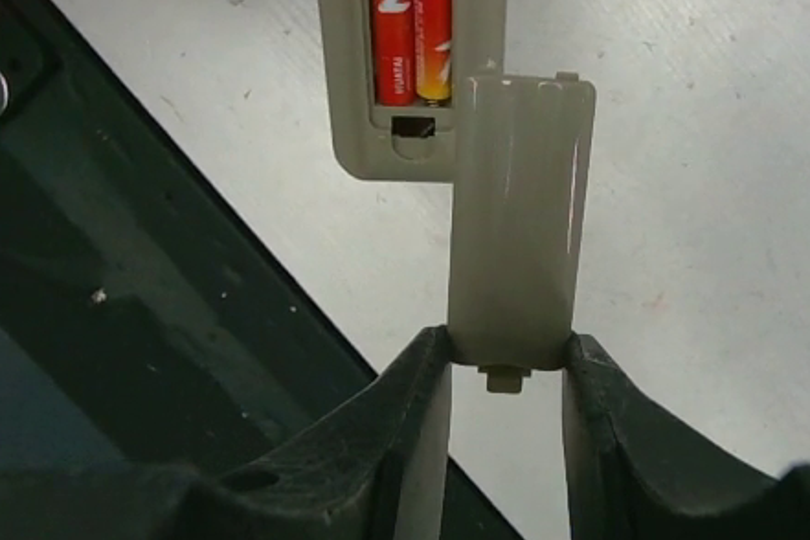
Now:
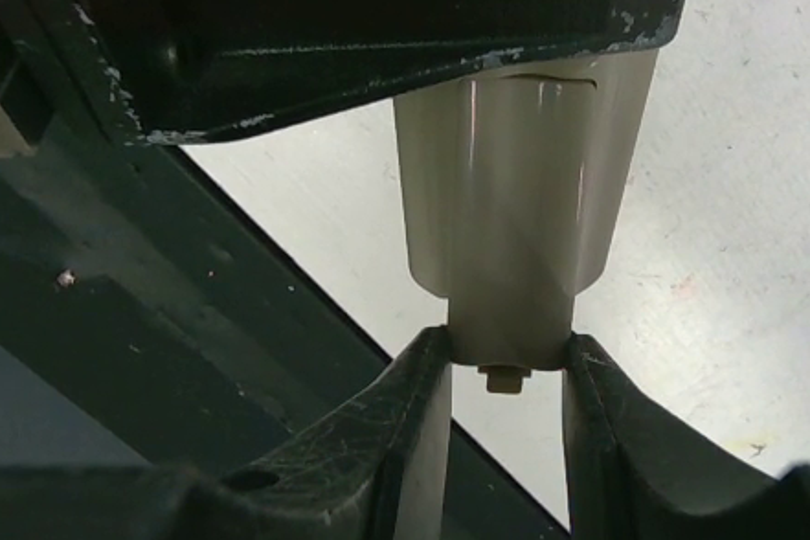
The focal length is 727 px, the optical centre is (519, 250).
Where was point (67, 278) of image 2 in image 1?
[100, 296]
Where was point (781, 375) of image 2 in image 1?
[764, 401]
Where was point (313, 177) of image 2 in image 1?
[315, 201]
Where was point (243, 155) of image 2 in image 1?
[255, 180]
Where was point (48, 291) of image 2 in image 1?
[82, 307]
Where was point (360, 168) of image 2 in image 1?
[356, 192]
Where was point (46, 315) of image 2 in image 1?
[80, 335]
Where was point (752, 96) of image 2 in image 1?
[700, 117]
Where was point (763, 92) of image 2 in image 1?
[710, 113]
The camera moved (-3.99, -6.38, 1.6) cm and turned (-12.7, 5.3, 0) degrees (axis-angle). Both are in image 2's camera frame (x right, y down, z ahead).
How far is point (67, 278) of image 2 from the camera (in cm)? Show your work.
In image 1: (100, 296)
Lens distortion: small
With the camera's turn undone = (100, 296) rotated by (12.7, -5.3, 0) degrees = (0, 132)
Disparity in y = 132 - 278 = -146 px
Pixels from centre = 132 - 250 = -118 px
Depth = (focal length * move down - pixels from centre * move ahead) / disparity = (727 * (-6.38) - (-118) * 1.6) / (-146) = (-4638.26 - (-188.8)) / (-146) = -4449.46 / (-146) = 30.5 cm
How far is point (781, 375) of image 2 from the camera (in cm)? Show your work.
In image 1: (764, 401)
Lens distortion: small
With the camera's turn undone = (764, 401) rotated by (12.7, -5.3, 0) degrees = (687, 236)
Disparity in y = 236 - 375 = -139 px
Pixels from centre = 236 - 250 = -14 px
Depth = (focal length * move down - pixels from centre * move ahead) / disparity = (727 * (-6.38) - (-14) * 1.6) / (-139) = (-4638.26 - (-22.4)) / (-139) = -4615.86 / (-139) = 33.2 cm
